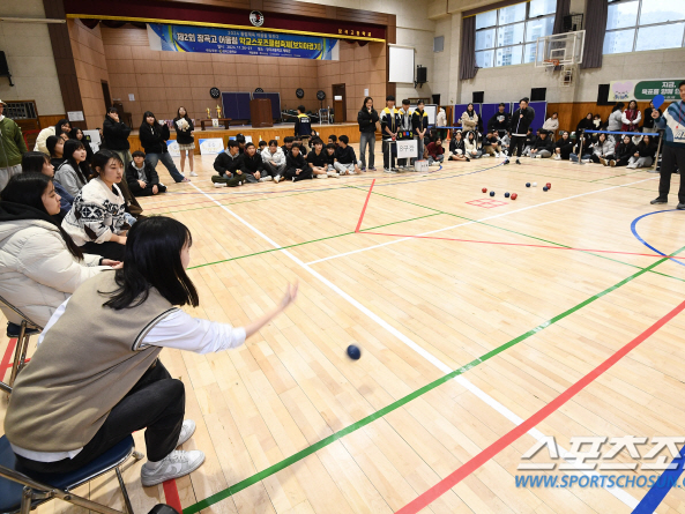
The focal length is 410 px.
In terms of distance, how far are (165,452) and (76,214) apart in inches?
97.5

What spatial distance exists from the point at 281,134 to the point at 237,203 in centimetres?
940

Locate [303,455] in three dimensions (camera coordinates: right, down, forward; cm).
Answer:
(-20, 100, 207)

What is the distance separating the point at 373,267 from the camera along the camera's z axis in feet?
14.2

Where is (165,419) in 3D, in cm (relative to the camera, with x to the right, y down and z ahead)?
(-74, 68, 174)

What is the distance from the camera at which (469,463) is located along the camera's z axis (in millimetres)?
1966

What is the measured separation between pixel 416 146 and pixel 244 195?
15.0ft

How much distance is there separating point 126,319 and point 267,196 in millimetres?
6859

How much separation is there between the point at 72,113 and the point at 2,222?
12.2 m

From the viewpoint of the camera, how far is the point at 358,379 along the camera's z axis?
262 centimetres

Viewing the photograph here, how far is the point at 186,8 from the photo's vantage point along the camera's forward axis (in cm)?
1274

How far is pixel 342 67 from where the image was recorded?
19.8m

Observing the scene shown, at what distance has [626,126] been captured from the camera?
1151cm

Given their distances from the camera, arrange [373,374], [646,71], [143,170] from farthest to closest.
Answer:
1. [646,71]
2. [143,170]
3. [373,374]

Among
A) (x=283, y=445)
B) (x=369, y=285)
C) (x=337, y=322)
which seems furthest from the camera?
(x=369, y=285)

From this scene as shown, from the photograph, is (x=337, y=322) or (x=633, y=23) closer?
(x=337, y=322)

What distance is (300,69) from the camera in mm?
21373

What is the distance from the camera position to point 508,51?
1668 cm

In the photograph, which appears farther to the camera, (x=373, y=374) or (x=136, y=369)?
(x=373, y=374)

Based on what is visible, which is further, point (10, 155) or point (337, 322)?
point (10, 155)

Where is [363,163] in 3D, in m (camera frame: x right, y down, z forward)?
(0.55, -2.42, 10.58)

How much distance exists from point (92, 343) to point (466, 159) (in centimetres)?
1228

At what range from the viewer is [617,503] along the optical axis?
1750 mm
